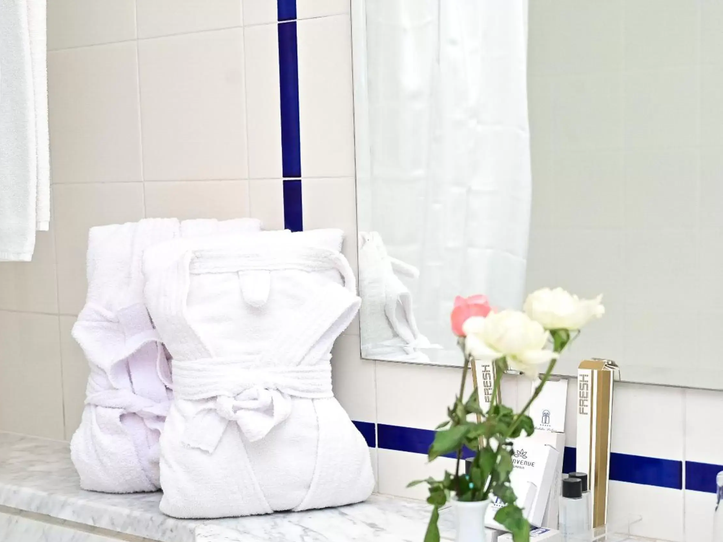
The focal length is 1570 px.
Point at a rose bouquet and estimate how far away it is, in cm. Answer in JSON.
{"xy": [498, 418], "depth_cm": 147.8}
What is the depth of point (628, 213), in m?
1.769
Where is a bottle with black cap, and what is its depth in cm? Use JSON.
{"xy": [573, 517], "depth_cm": 176.3}
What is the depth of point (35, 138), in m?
1.951
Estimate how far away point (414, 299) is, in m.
1.964
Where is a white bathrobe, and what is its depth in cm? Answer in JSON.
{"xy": [255, 374], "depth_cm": 189.5}
